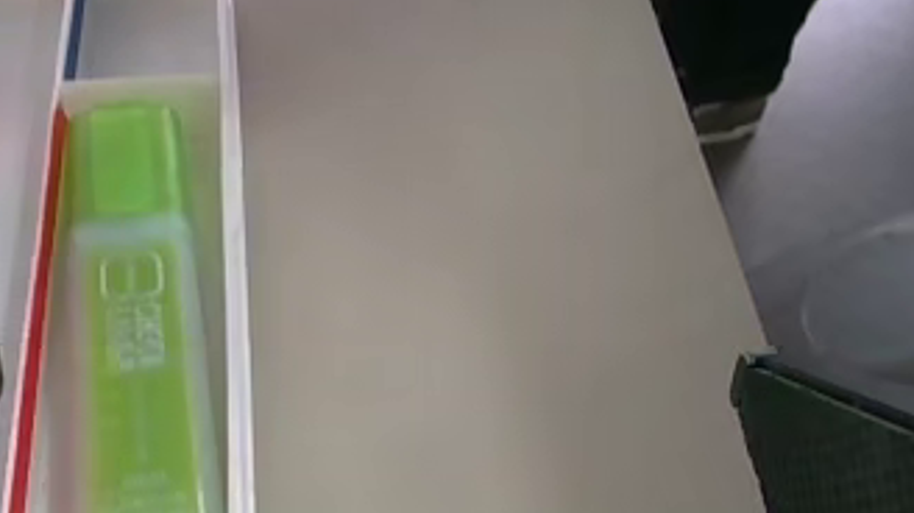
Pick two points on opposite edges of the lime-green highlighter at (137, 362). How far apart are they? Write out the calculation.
Real size ≈ 2.3 cm
Endpoints: (79, 364), (204, 361)
Apparent size = √((204 - 79)² + (364 - 361)²) = 125 px
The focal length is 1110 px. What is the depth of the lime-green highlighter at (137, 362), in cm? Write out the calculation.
Depth = focal length · real size / apparent size = 1110 · 2.3 / 125 = 20.4 cm
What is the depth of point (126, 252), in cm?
21.5
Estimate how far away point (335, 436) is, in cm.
19.6
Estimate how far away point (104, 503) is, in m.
0.18
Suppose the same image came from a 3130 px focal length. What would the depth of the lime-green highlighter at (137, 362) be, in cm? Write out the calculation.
Depth = focal length · real size / apparent size = 3130 · 2.3 / 125 = 57.6 cm
